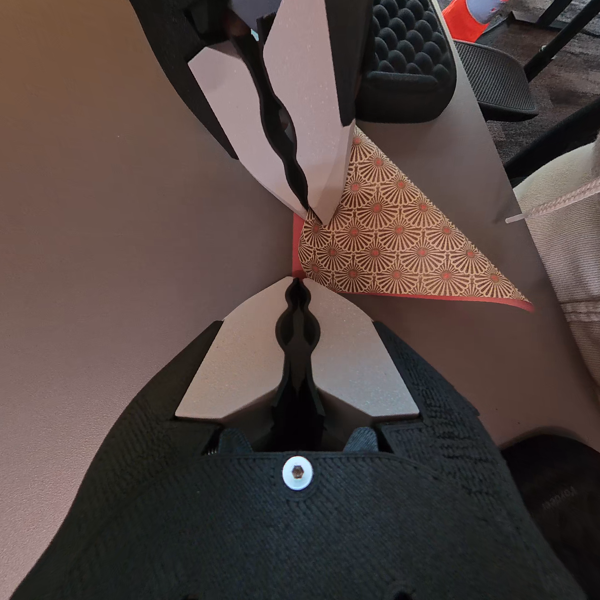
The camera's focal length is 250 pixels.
What's the camera's distance to the worktop at (113, 227)? No need to be exact. -> About 13 centimetres.
is pixel (343, 404) behind the paper at (406, 233) depth-wise -> No.
Looking at this photo, what's the depth of pixel (517, 332)? No need to be exact. -> About 17 centimetres.
Relative to the camera, is pixel (441, 52) farther off than pixel (260, 246)? -> Yes.
What is the depth value of pixel (483, 43)? No need to be exact. -> About 147 centimetres.
More than 30 centimetres between the camera and pixel (491, 222)? -> No.
Is distance camera to pixel (252, 241) smaller than 6.6 centimetres? -> No.
